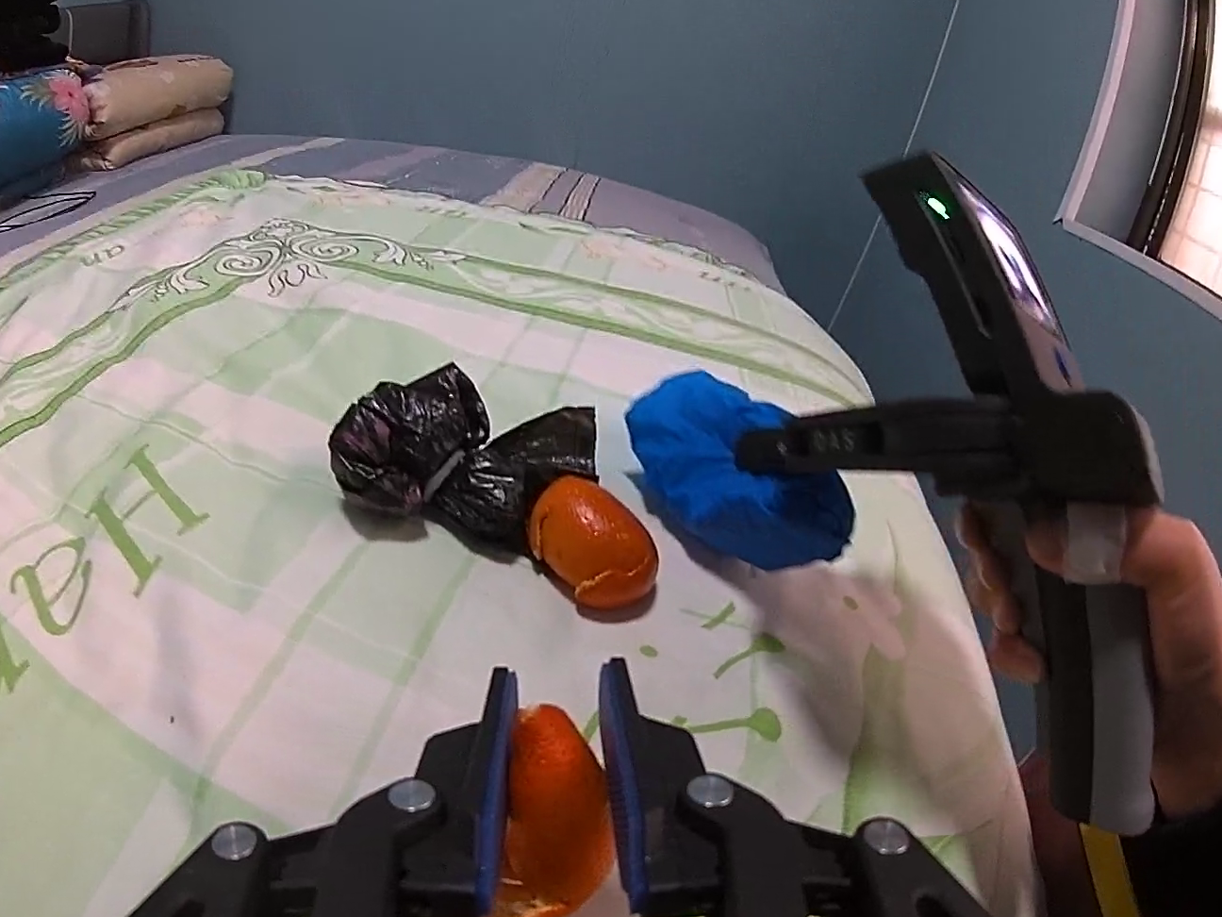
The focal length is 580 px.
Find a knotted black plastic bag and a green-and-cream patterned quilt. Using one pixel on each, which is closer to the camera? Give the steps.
Knotted black plastic bag: pixel (410, 450), depth ≈ 23.7 cm
Green-and-cream patterned quilt: pixel (101, 621), depth ≈ 17.7 cm
Depths: 17.7 < 23.7
Answer: green-and-cream patterned quilt
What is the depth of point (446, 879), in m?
0.066
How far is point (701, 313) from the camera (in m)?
0.500
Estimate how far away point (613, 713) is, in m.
0.104
